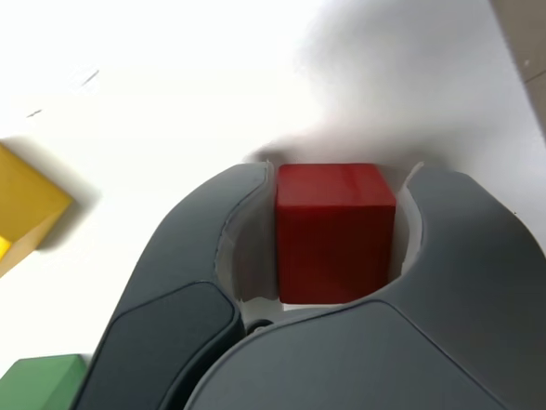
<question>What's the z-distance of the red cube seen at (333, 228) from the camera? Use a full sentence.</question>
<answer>The camera sees the red cube seen at (333, 228) at a depth of 114 millimetres.</answer>
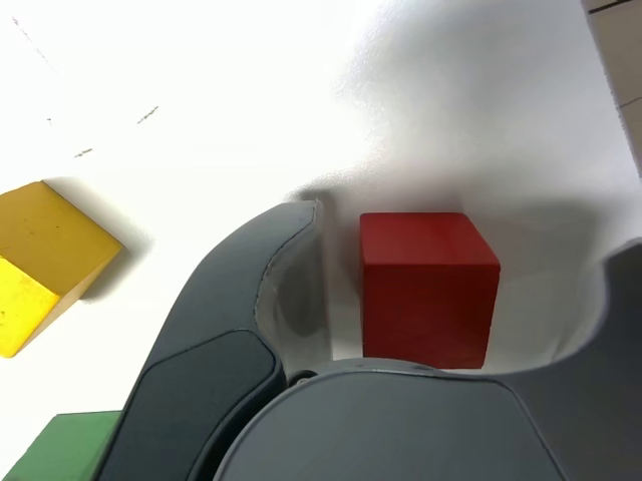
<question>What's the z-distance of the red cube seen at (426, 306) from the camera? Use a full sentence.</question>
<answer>The camera sees the red cube seen at (426, 306) at a depth of 119 millimetres.</answer>
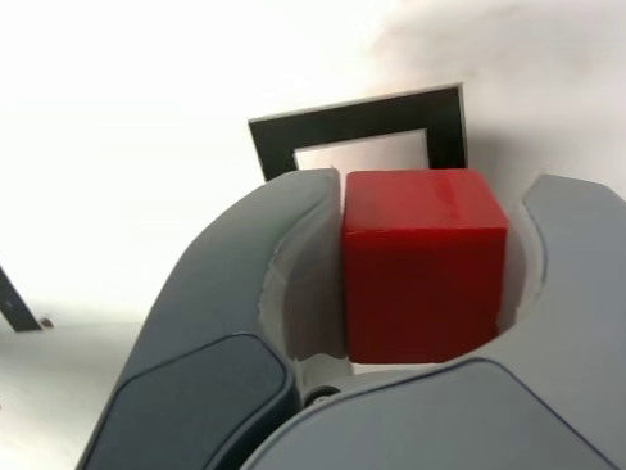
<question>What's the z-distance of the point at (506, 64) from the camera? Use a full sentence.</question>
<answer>The camera sees the point at (506, 64) at a depth of 204 millimetres.</answer>
